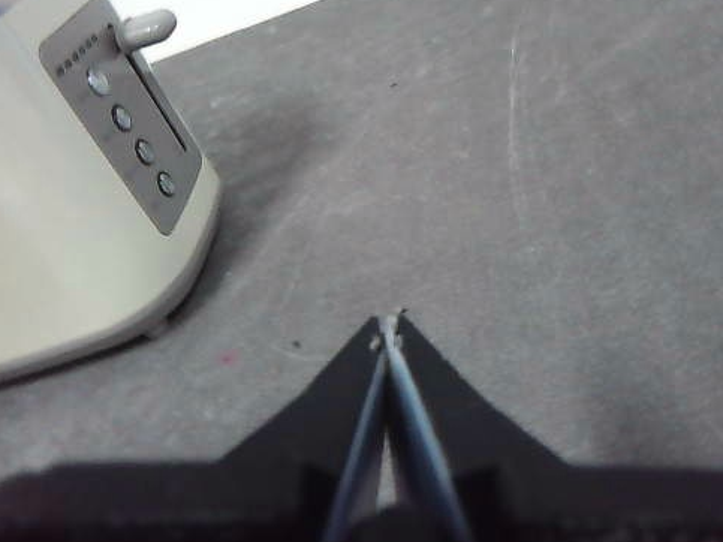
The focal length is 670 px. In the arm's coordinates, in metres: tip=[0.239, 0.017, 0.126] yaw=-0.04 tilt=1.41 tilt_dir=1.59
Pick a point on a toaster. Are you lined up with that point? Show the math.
Toaster: at (62, 190)
Spot straight below the gripper: below the image
Error right in the image ≈ -0.164 m
Error up in the image ≈ 0.178 m
Image right, in the arm's axes = (cos(yaw), sin(yaw)) = (cos(-0.04), sin(-0.04)) = (0.999, -0.040)
Image up, in the arm's axes = (-sin(yaw), cos(yaw)) = (0.040, 0.999)
Move = error right × image right + error up × image up = -0.164 × (0.999, -0.040) + 0.178 × (0.040, 0.999) = (-0.157, 0.184) m
Target = tip + move = (0.239, 0.017) + (-0.157, 0.184) = (0.082, 0.201) m
Length of the move = √((-0.157)² + 0.184²) = 0.242 m
Lined up (within 0.02 m)? 0.242 ≥ 0.02, so no
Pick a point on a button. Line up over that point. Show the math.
Button: at (121, 116)
Spot straight below the gripper: below the image
Error right in the image ≈ -0.146 m
Error up in the image ≈ 0.226 m
Image right, in the arm's axes = (cos(yaw), sin(yaw)) = (cos(-0.04), sin(-0.04)) = (0.999, -0.040)
Image up, in the arm's axes = (-sin(yaw), cos(yaw)) = (0.040, 0.999)
Move = error right × image right + error up × image up = -0.146 × (0.999, -0.040) + 0.226 × (0.040, 0.999) = (-0.137, 0.232) m
Target = tip + move = (0.239, 0.017) + (-0.137, 0.232) = (0.102, 0.249) m
Length of the move = √((-0.137)² + 0.232²) = 0.269 m
Lined up before the move (within 0.02 m)? 0.269 ≥ 0.02, so no
